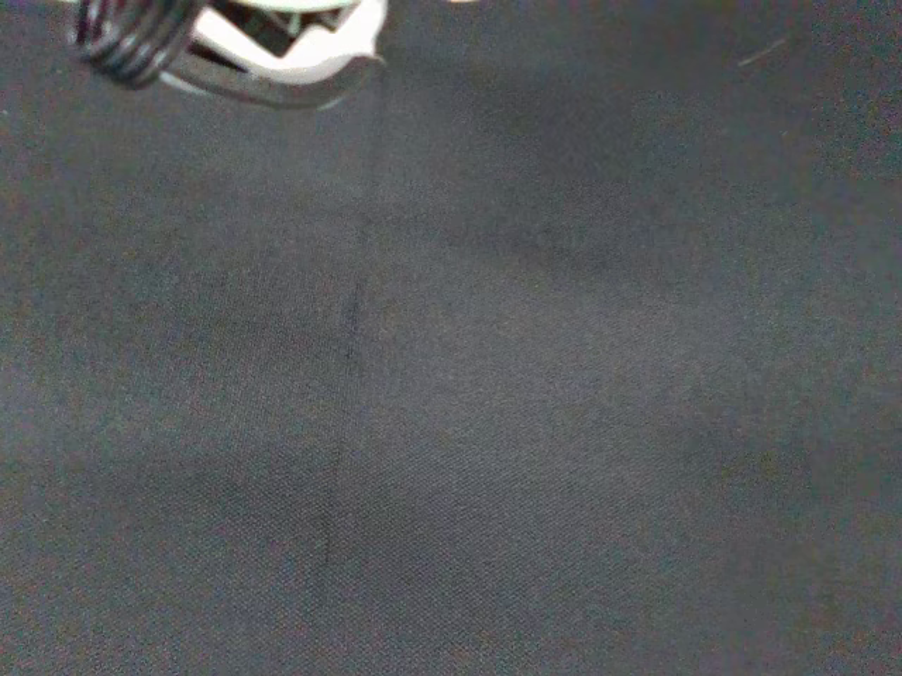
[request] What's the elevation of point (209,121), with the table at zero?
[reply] 0.0 centimeters
